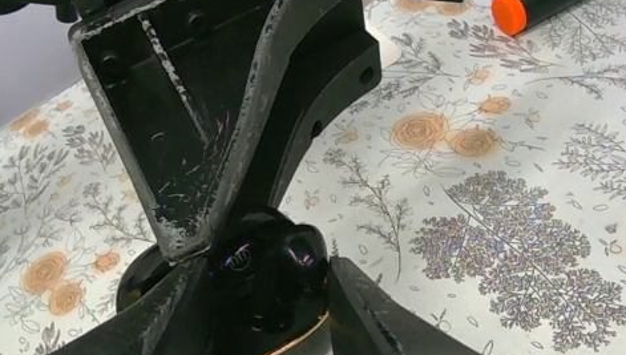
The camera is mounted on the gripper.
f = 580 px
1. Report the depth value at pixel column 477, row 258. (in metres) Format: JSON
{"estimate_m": 0.336}
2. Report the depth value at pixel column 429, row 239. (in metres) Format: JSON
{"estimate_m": 0.354}
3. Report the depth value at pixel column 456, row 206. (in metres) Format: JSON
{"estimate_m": 0.367}
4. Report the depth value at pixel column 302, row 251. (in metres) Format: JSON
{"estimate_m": 0.147}
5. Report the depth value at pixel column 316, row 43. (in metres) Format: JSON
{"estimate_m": 0.218}
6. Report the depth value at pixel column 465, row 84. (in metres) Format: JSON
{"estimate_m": 0.446}
